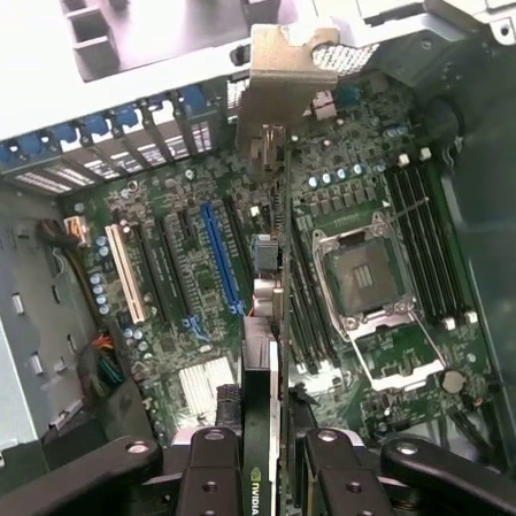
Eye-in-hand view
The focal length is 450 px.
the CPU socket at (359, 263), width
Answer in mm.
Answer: 76 millimeters
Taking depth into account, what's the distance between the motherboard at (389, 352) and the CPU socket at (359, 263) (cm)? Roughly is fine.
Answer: 8 centimeters
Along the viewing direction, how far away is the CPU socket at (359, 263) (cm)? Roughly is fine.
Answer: 40 centimeters
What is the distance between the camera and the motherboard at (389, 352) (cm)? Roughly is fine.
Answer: 40 centimeters
